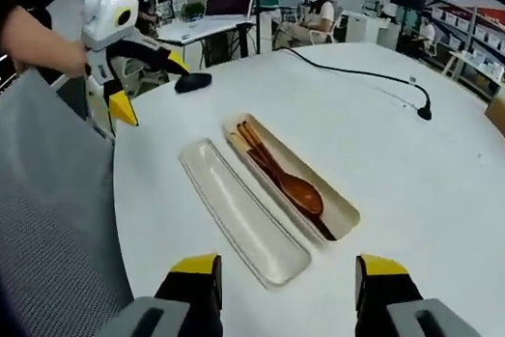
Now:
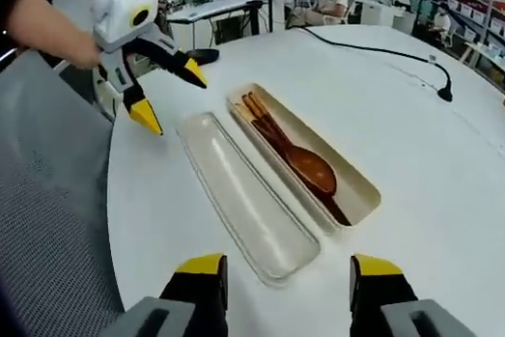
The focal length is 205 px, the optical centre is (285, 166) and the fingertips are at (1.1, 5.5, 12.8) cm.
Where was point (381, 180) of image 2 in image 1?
[362, 199]
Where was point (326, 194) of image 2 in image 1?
[314, 215]
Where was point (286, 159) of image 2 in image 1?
[280, 187]
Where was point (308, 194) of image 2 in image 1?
[299, 215]
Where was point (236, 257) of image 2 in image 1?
[239, 268]
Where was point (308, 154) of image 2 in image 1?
[298, 182]
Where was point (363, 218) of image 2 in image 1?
[346, 234]
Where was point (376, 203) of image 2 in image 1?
[356, 221]
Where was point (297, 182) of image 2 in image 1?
[290, 206]
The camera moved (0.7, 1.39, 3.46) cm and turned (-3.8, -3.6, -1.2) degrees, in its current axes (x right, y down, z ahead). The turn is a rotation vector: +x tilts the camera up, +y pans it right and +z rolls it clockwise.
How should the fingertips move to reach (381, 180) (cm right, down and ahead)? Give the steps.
Match in image 1: (362, 199)
Lens distortion: small
Corrected for the turn = (362, 199) rotated by (3.8, 3.6, 1.2) degrees = (376, 188)
Shift in y = 188 − 180 = 8 px, too small to triangulate
Depth by eye ≈ 19.5 cm
Right of the camera ≈ 10.0 cm
Down from the camera ≈ 1.4 cm
From the fingertips = (right, down, depth) − fingertips = (10.0, 1.4, 19.5) − (1.1, 5.5, 12.8) = (8.9, -4.1, 6.7) cm
Would the fingertips close on that exact spot? no
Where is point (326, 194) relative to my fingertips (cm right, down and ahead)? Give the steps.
Match in image 1: (314, 215)
Lens distortion: small
Corrected for the turn = (314, 215) rotated by (3.8, 3.6, 1.2) degrees = (326, 202)
Shift in y = 202 − 194 = 8 px, too small to triangulate
Depth by eye ≈ 17.4 cm
Right of the camera ≈ 3.6 cm
Down from the camera ≈ 2.5 cm
From the fingertips = (right, down, depth) − fingertips = (3.6, 2.5, 17.4) − (1.1, 5.5, 12.8) = (2.5, -3.0, 4.6) cm
Would the fingertips close on that exact spot? no
